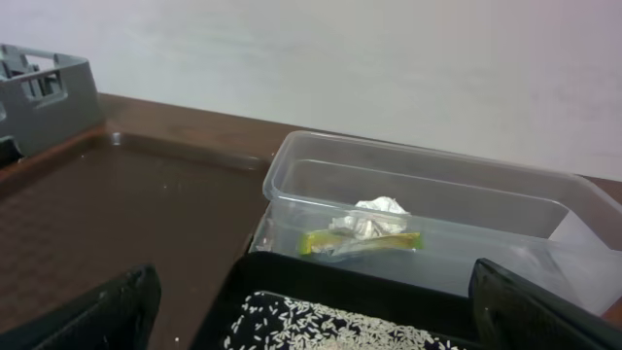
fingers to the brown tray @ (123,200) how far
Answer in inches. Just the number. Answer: 13.8
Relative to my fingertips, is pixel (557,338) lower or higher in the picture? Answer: lower
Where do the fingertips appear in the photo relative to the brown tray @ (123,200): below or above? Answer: below
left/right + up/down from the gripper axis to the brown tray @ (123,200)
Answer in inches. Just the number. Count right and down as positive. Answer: [-8.6, 4.4]
